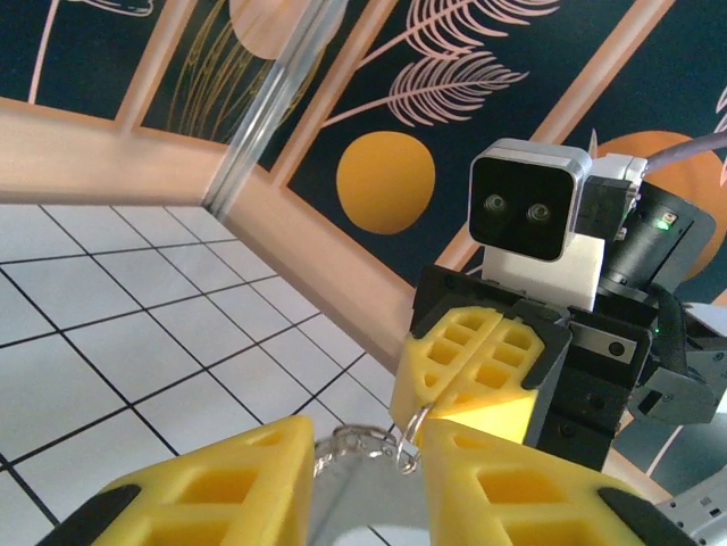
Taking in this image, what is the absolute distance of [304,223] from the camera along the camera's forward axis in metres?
0.843

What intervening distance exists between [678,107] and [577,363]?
61.7 centimetres

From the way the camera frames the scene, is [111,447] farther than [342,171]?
No

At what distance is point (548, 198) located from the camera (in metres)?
0.175

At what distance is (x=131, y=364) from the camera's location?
1.417 ft

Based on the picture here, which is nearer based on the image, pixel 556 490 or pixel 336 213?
pixel 556 490

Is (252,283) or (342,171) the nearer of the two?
(252,283)

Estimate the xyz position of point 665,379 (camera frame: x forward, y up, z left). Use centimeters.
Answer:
(25.2, -5.9, -17.2)

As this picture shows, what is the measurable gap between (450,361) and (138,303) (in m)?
0.446

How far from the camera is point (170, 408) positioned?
1.366 ft

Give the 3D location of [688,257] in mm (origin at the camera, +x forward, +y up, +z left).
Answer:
(253, 10, -186)

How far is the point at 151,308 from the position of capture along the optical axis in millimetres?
513

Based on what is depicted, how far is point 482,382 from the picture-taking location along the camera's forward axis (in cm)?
15.8

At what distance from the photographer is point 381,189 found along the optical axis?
786 mm

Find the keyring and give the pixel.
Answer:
[408,445]

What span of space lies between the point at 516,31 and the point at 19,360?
0.747m

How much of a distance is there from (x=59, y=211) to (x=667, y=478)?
94.9 centimetres

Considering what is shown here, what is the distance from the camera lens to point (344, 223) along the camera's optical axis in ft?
2.683
